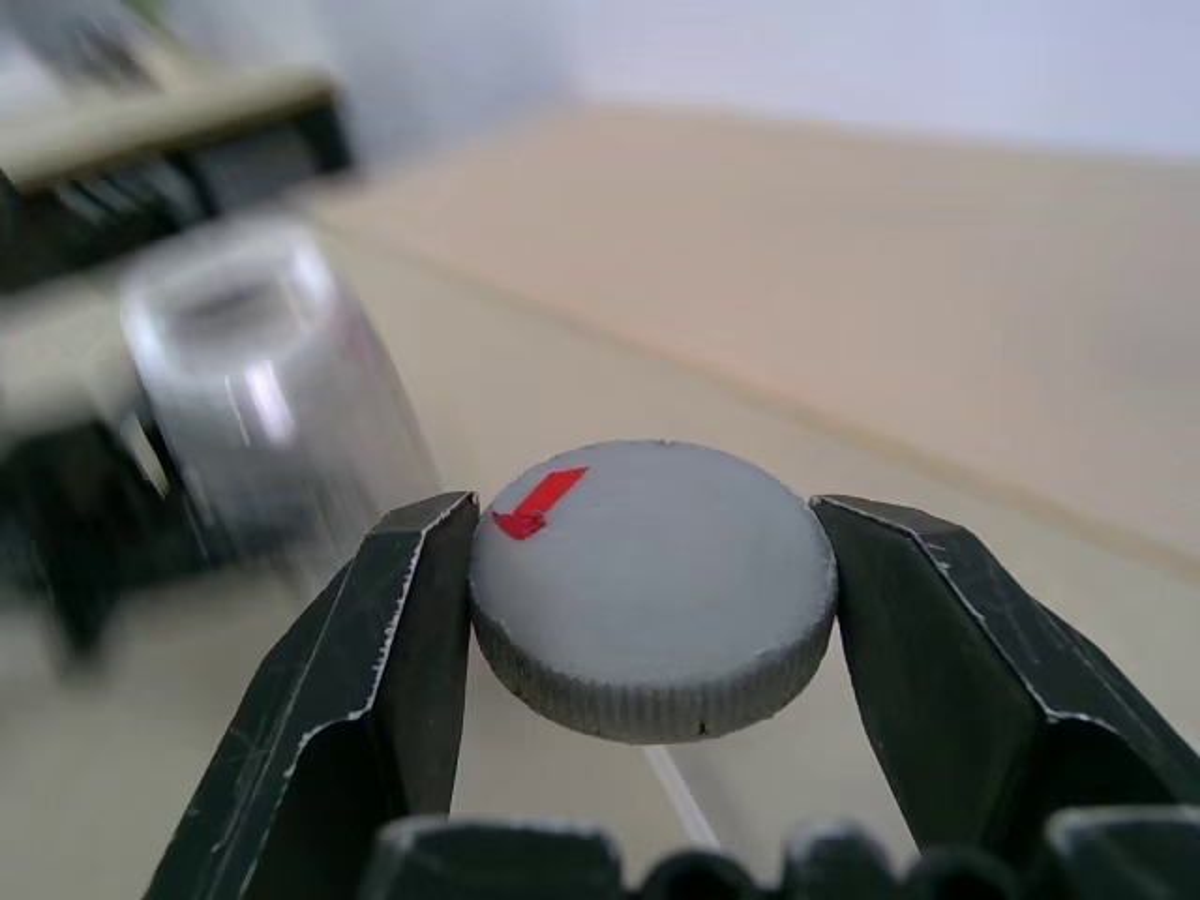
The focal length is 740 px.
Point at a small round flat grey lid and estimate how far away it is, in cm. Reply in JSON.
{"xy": [653, 582], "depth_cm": 8.9}
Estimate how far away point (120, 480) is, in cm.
19.3
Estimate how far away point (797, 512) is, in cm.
9.8
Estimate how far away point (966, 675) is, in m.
0.065
